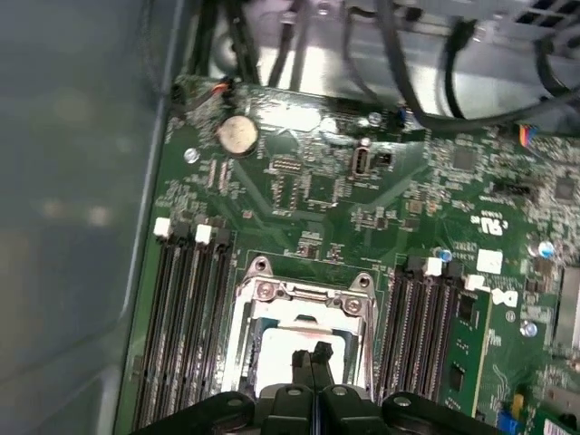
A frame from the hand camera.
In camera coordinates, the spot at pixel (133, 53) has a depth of 15 cm.
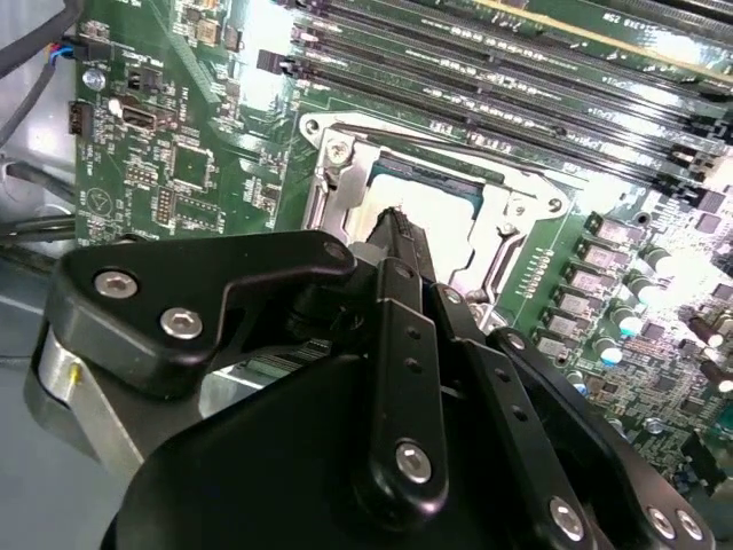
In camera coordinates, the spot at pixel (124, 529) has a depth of 5 cm.
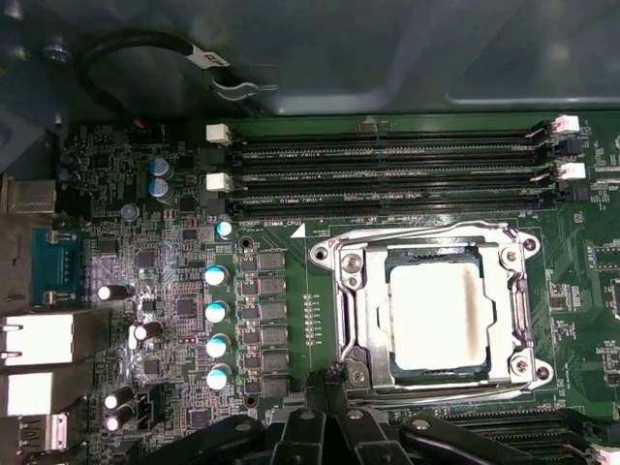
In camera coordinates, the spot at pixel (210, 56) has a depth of 13 cm.
